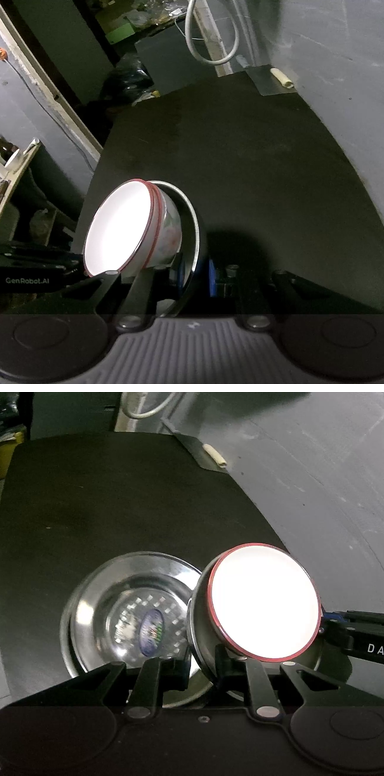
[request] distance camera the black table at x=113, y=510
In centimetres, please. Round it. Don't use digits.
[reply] thirty centimetres
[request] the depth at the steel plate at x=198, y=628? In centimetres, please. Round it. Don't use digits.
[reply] fifteen centimetres
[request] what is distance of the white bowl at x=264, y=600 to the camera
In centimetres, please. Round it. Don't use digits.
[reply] fifteen centimetres
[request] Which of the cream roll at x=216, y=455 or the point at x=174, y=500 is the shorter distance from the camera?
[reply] the point at x=174, y=500
